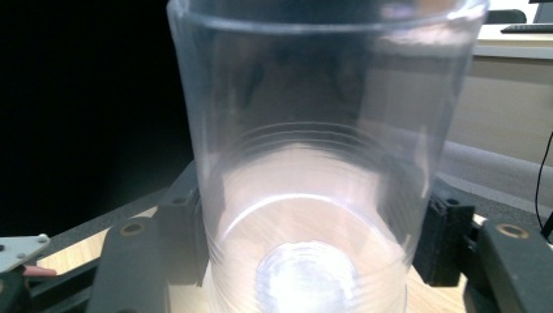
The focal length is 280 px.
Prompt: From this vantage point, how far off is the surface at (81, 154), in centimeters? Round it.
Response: ~80 cm

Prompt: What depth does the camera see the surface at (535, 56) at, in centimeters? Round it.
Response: ~115 cm

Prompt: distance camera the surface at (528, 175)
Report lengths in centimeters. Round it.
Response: ~133 cm

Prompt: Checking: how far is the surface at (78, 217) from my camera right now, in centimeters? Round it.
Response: ~82 cm

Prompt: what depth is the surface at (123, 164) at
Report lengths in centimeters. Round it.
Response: ~87 cm

